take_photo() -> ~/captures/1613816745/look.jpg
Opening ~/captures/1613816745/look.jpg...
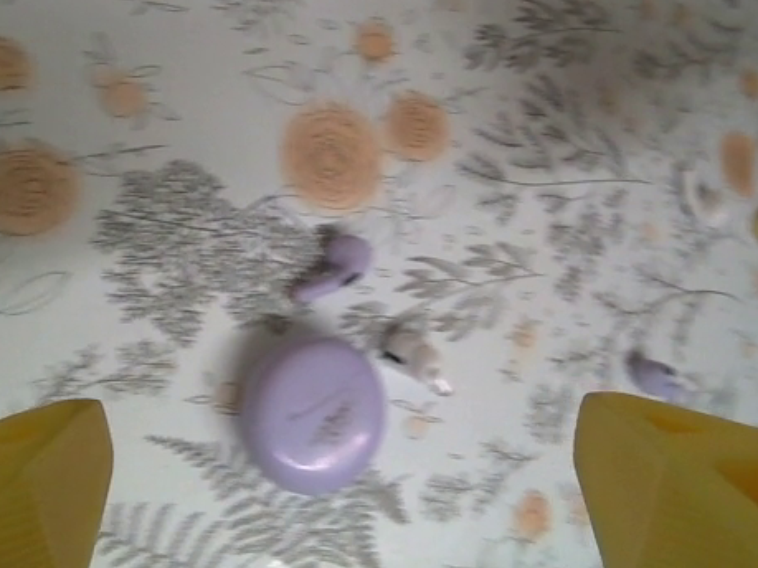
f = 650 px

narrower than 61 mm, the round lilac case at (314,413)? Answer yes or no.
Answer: yes
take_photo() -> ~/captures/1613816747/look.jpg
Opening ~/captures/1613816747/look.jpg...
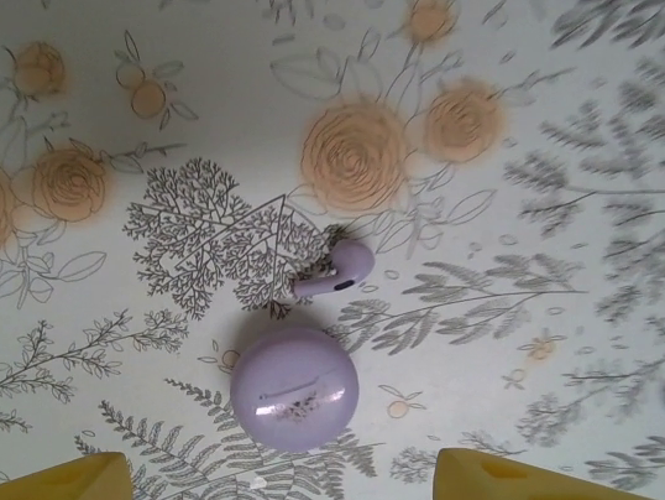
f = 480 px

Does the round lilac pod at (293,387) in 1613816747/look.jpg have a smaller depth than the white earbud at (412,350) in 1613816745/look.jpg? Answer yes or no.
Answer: yes
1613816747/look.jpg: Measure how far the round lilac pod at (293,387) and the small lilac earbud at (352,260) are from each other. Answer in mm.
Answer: ~51 mm
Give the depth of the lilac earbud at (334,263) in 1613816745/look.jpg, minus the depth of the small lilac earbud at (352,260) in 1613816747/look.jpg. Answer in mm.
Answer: 52 mm
